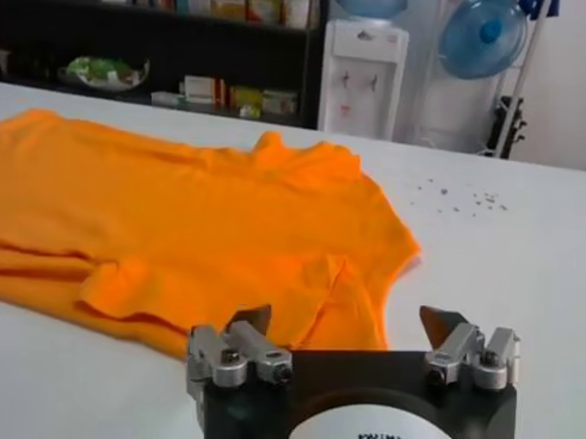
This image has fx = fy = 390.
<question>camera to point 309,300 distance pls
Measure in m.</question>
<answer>Roughly 0.291 m.</answer>
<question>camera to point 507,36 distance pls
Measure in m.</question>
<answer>Roughly 1.195 m.</answer>
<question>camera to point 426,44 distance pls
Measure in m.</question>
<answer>Roughly 1.658 m.</answer>
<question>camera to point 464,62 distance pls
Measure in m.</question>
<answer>Roughly 1.324 m.</answer>
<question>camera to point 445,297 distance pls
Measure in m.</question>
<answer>Roughly 0.299 m.</answer>
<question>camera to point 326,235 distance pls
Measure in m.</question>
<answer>Roughly 0.365 m.</answer>
